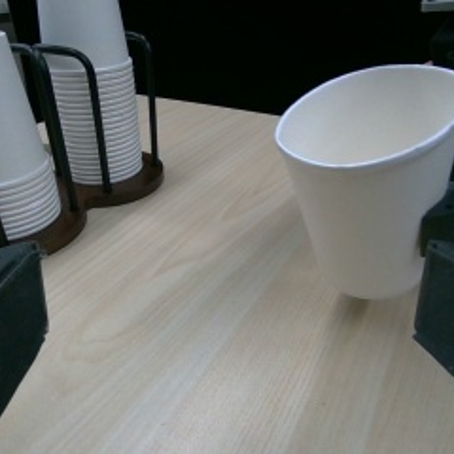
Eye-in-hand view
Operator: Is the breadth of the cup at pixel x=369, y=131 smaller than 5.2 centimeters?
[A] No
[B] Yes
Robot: A
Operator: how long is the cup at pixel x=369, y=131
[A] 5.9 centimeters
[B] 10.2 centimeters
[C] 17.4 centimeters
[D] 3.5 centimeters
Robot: B
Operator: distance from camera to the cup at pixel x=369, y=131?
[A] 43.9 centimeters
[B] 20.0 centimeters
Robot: B
